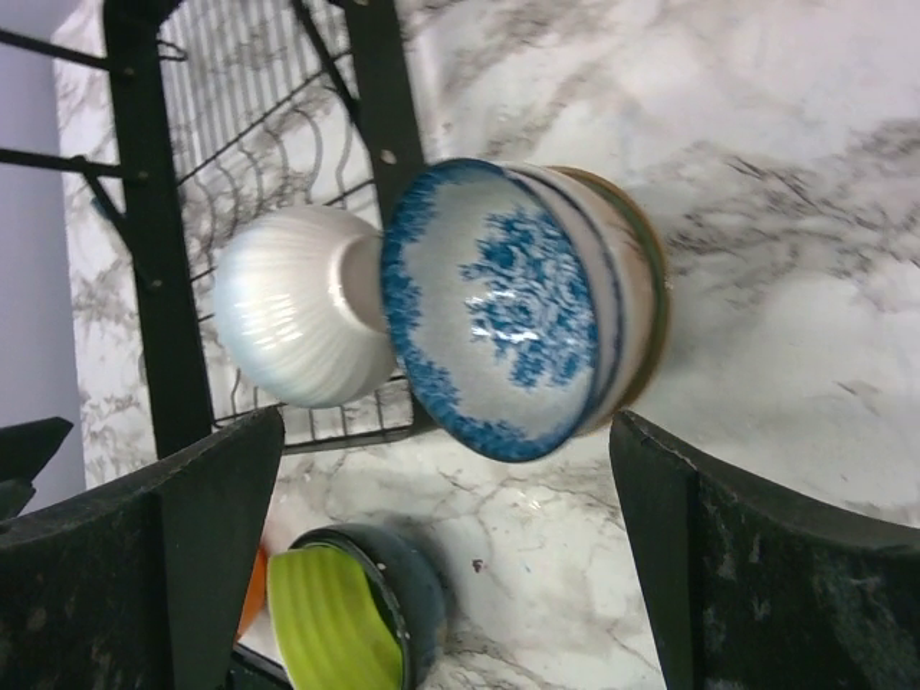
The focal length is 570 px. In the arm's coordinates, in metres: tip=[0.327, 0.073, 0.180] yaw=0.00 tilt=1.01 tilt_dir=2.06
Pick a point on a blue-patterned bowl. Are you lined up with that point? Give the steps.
Blue-patterned bowl: pixel (490, 309)
Going straight down, the gripper lands at: (658, 379)
Offset right in the image ≈ -0.058 m
Offset up in the image ≈ 0.036 m
Image right, in the arm's axes = (cos(yaw), sin(yaw)) = (cos(0.00), sin(0.00)) = (1.000, 0.000)
Image up, in the arm's axes = (-sin(yaw), cos(yaw)) = (0.000, 1.000)
Move = offset right × image right + offset up × image up = -0.058 × (1.000, 0.000) + 0.036 × (0.000, 1.000) = (-0.058, 0.036) m
Goal = tip + move = (0.327, 0.073) + (-0.058, 0.036) = (0.269, 0.109) m
Length of the move = √((-0.058)² + 0.036²) = 0.068 m
Lined up (within 0.02 m)? 0.068 ≥ 0.02, so no
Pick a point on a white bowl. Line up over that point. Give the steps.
White bowl: pixel (298, 316)
Going straight down, the gripper lands at: (658, 379)
Offset right in the image ≈ -0.137 m
Offset up in the image ≈ 0.034 m
Image right, in the arm's axes = (cos(yaw), sin(yaw)) = (cos(0.00), sin(0.00)) = (1.000, 0.000)
Image up, in the arm's axes = (-sin(yaw), cos(yaw)) = (0.000, 1.000)
Move = offset right × image right + offset up × image up = -0.137 × (1.000, 0.000) + 0.034 × (0.000, 1.000) = (-0.137, 0.034) m
Goal = tip + move = (0.327, 0.073) + (-0.137, 0.034) = (0.190, 0.107) m
Length of the move = √((-0.137)² + 0.034²) = 0.141 m
Already lined up (within 0.02 m)? 0.141 ≥ 0.02, so no
